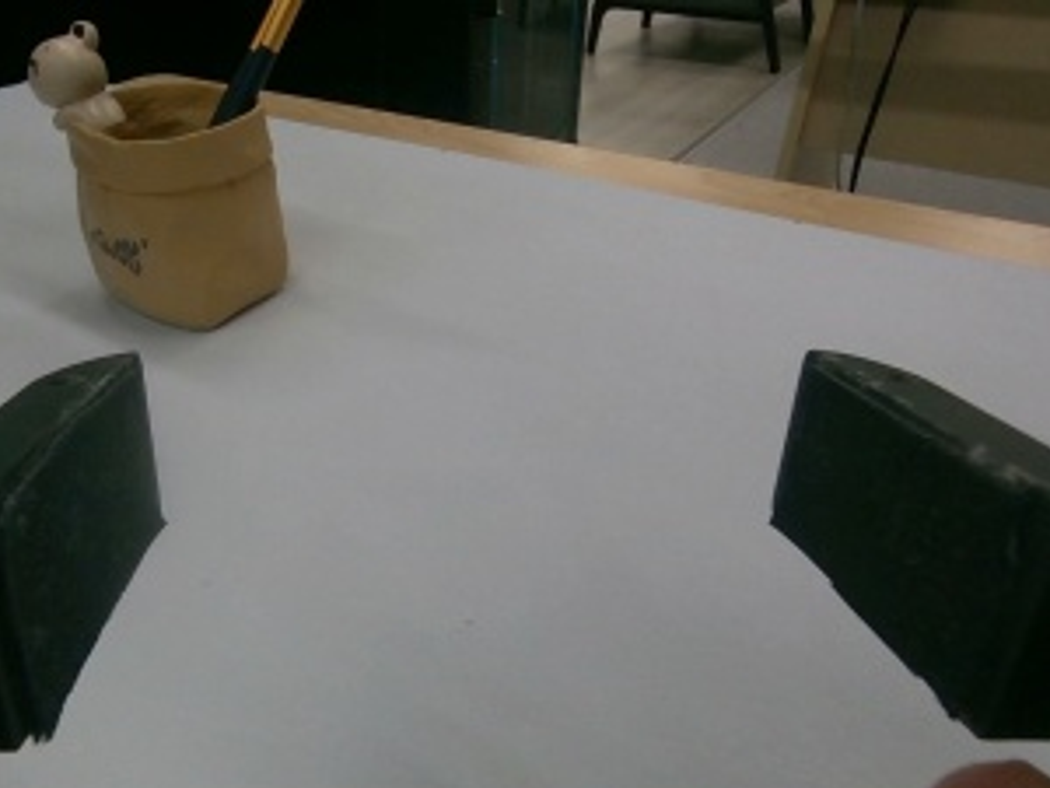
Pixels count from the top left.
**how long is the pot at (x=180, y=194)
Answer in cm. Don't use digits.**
Eleven centimetres.

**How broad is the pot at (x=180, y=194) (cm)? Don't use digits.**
Seven centimetres.

